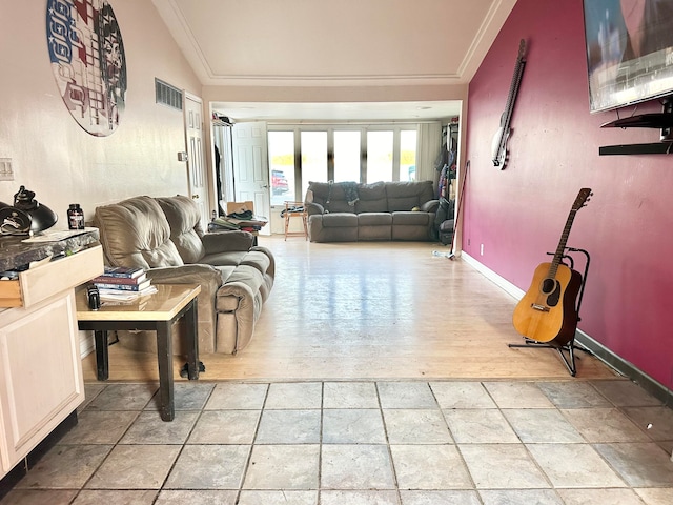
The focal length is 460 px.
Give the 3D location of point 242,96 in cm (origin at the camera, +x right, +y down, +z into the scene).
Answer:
(-112, -186, 553)

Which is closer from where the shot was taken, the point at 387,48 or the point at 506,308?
the point at 506,308

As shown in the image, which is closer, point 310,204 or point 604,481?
point 604,481

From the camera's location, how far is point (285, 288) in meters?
4.54

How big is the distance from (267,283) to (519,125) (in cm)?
262

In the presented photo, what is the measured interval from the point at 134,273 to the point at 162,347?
46 centimetres

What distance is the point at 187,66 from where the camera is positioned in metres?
4.94

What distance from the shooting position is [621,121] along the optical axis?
7.82 feet

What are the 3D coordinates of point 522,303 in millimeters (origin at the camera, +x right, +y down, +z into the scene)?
(1209, 332, 3025)

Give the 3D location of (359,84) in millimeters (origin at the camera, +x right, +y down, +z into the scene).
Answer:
(271, -2013, 5574)

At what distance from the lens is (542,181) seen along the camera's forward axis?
370cm

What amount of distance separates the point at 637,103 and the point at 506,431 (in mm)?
1793

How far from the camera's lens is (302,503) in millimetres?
1638

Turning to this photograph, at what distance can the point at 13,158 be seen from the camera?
2275 mm

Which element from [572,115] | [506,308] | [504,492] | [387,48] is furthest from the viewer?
[387,48]

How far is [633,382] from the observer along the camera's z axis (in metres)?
2.53

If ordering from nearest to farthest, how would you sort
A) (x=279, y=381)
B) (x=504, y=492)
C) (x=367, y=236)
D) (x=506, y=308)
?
(x=504, y=492) → (x=279, y=381) → (x=506, y=308) → (x=367, y=236)

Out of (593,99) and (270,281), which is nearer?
(593,99)

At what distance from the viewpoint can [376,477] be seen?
5.82 feet

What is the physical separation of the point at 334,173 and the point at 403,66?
140 inches

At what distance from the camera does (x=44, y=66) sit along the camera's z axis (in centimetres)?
252

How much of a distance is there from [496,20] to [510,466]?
410 cm

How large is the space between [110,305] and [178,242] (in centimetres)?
153
